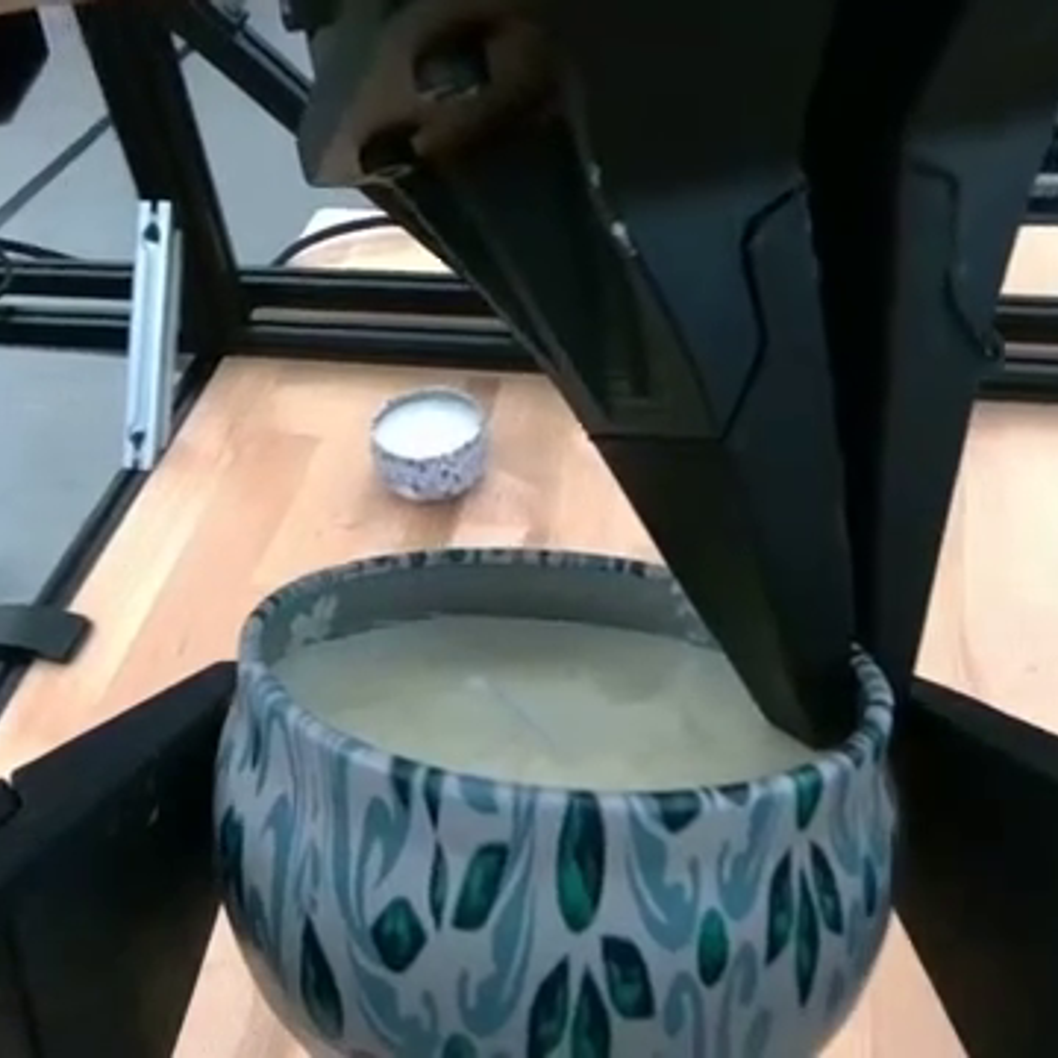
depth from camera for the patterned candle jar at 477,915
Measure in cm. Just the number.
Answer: 6.8
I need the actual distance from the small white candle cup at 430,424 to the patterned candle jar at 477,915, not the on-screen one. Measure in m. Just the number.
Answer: 0.437
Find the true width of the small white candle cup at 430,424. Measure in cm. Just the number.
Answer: 5.9
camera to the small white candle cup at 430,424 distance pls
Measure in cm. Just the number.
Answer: 49.6
